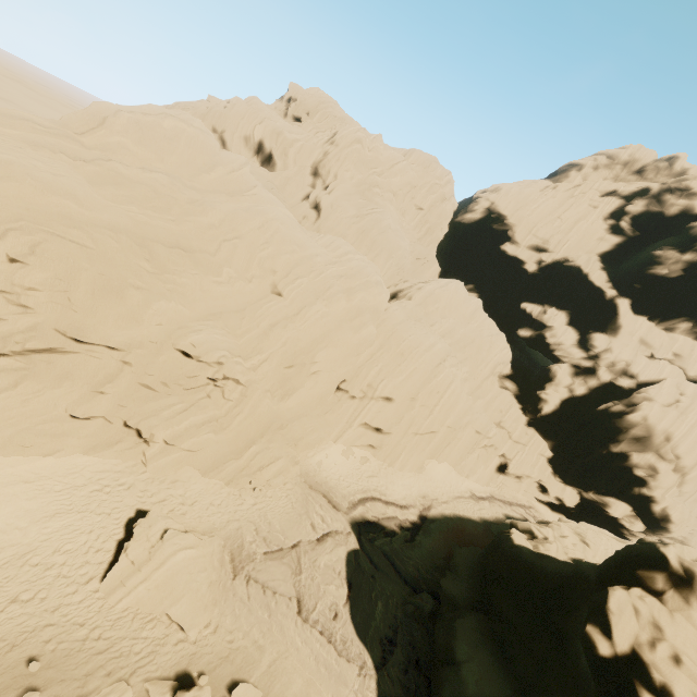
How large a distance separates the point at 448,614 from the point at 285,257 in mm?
22968

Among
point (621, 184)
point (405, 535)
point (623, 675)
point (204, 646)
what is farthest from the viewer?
point (621, 184)

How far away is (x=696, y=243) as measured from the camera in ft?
109

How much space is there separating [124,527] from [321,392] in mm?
13790

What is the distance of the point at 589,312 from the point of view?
37.5 metres

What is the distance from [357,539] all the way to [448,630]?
607 cm

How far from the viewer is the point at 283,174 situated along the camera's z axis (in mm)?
37031

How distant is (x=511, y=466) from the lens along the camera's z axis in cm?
3391

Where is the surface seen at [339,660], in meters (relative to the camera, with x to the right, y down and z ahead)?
(-0.38, 12.94, 14.45)

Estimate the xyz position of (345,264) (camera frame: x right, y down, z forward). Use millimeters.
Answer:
(-215, -6679, 27578)

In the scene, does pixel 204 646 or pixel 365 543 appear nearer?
pixel 204 646

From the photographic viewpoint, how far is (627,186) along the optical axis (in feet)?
143

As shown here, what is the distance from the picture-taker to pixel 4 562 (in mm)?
12406

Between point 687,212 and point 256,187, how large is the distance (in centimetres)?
4485

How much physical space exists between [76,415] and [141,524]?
6106mm

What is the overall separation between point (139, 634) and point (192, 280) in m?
16.2

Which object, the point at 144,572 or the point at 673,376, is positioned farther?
the point at 673,376

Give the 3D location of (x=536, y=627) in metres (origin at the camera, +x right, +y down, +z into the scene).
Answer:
(8.55, 12.71, 15.86)

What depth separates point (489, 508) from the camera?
30.1m

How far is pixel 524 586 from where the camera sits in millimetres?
17094

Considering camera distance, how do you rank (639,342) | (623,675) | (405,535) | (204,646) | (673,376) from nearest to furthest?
(623,675) → (204,646) → (405,535) → (673,376) → (639,342)

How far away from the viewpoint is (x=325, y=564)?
17969 mm

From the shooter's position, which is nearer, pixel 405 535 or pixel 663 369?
pixel 405 535
